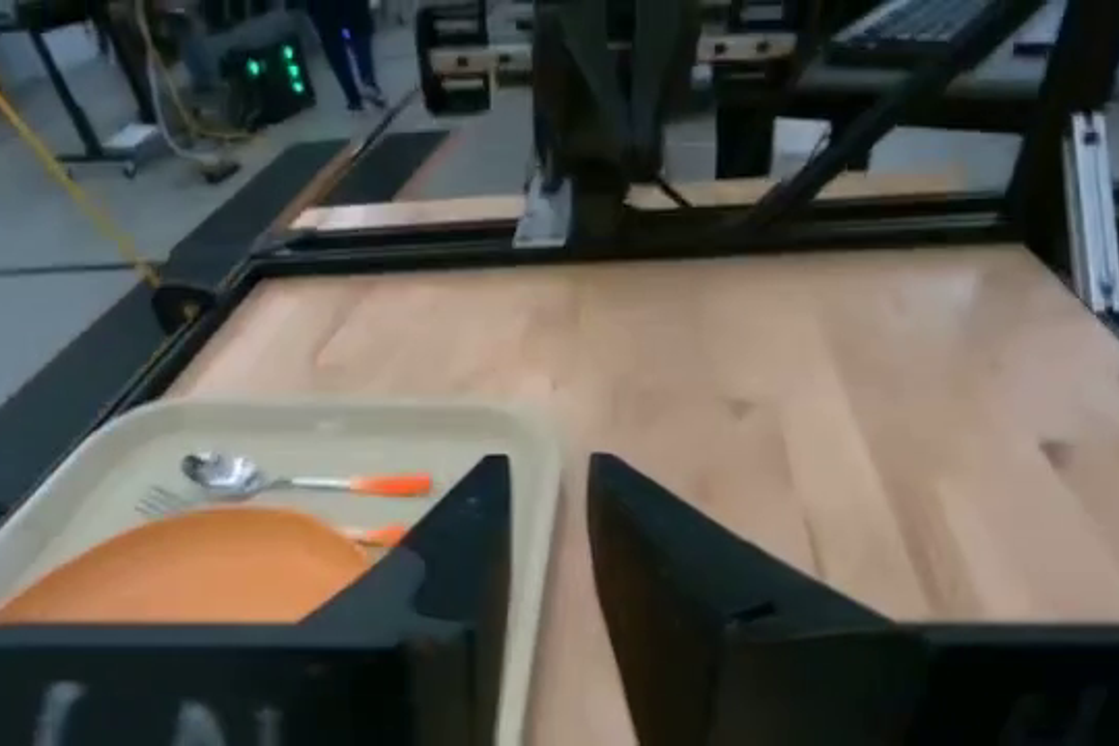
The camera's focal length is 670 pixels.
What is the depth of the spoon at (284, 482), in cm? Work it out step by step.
True size ≈ 16.5 cm
Edge pixels: (184, 473), (421, 496)
Apparent size = √((421 - 184)² + (496 - 473)²) = 238 px
Distance = focal length × true size / apparent size = 670 × 16.5 / 238 = 46.4 cm
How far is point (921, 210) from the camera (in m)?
0.610
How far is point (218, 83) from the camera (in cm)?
402.1
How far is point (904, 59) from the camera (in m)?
0.739
